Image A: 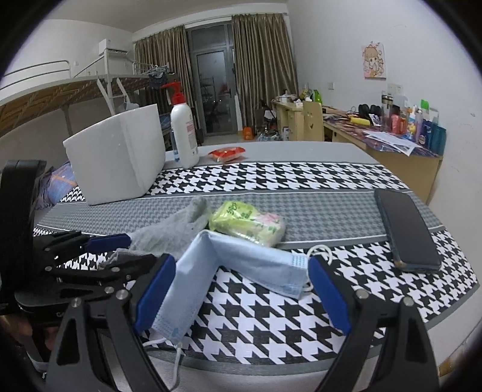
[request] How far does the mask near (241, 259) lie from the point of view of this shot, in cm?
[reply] 14.6 centimetres
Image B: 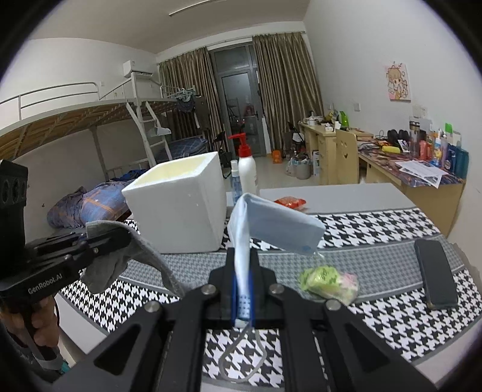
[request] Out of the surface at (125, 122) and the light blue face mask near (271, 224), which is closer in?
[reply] the light blue face mask near (271, 224)
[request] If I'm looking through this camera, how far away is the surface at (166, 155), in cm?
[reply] 307.5 centimetres
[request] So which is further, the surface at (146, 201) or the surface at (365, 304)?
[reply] the surface at (146, 201)
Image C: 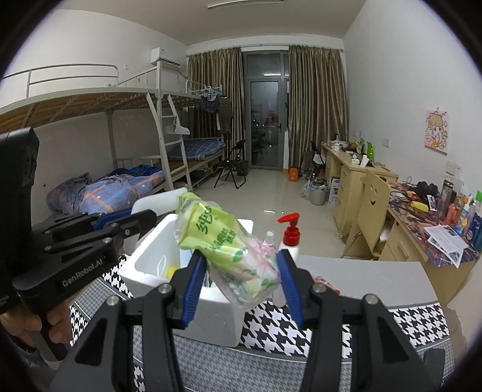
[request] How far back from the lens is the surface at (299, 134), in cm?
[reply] 328.7 centimetres
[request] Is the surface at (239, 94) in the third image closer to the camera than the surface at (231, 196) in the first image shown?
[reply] no
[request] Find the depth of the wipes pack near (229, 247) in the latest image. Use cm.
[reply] 10.0 centimetres
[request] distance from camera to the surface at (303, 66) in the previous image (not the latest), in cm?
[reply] 275.9 centimetres
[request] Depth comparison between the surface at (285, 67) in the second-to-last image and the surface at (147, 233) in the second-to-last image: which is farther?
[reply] the surface at (285, 67) in the second-to-last image
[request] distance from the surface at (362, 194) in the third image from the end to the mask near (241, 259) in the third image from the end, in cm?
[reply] 23.5 centimetres
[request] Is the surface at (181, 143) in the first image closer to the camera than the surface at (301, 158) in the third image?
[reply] yes
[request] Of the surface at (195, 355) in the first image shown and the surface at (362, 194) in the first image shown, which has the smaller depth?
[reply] the surface at (195, 355) in the first image shown
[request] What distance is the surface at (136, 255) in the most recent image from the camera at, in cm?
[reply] 24.1 centimetres
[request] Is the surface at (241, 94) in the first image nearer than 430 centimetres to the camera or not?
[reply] yes
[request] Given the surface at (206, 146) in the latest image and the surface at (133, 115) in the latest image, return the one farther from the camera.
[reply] the surface at (206, 146) in the latest image
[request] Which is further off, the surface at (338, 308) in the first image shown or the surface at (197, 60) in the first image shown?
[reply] the surface at (197, 60) in the first image shown
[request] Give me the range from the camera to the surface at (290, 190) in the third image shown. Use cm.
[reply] 285.8 centimetres
